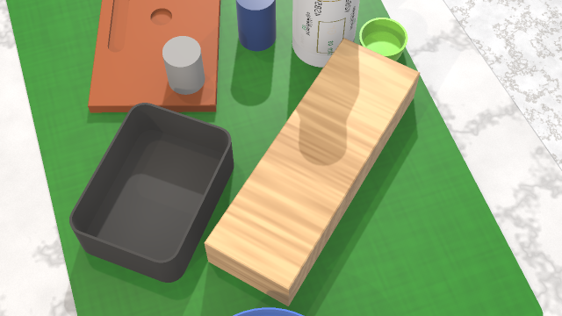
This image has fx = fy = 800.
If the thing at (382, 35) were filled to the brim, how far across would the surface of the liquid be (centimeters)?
3 centimeters
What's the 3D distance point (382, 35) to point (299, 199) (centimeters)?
17 centimeters
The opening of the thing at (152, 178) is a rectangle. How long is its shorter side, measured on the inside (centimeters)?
7 centimeters
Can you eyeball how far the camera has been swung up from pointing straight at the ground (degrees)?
29 degrees
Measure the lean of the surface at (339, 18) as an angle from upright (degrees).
0 degrees
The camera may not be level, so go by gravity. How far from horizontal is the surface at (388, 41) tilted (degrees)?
0 degrees
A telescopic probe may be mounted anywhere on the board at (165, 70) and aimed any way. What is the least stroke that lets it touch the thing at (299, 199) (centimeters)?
6 centimeters
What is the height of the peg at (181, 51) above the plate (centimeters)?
3 centimeters
